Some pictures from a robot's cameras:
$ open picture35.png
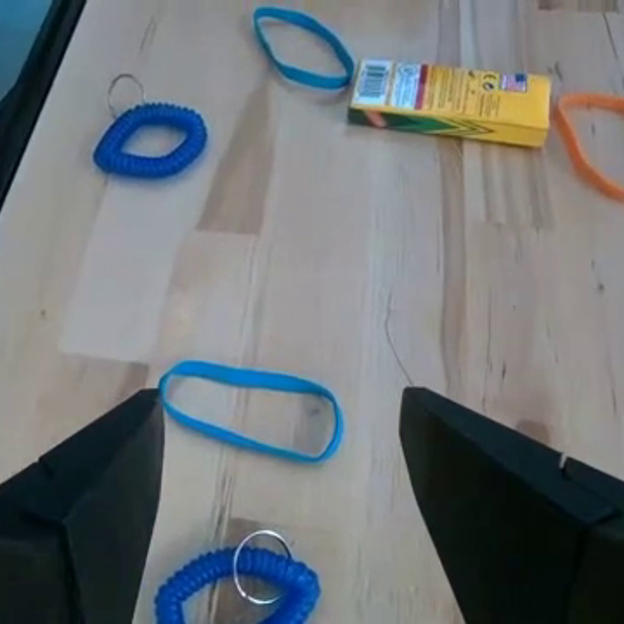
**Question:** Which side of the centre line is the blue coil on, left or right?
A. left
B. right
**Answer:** A. left

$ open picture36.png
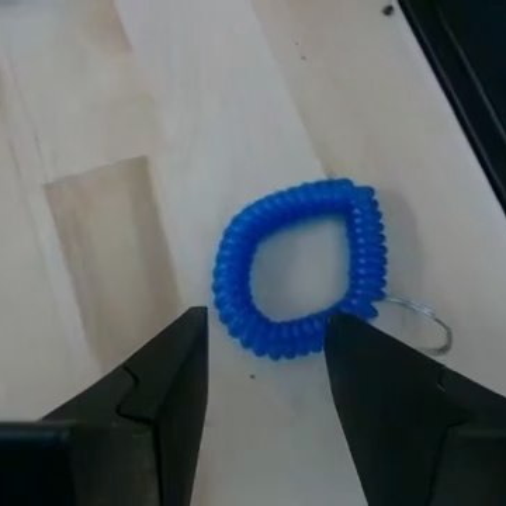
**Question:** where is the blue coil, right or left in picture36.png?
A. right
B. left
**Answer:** A. right

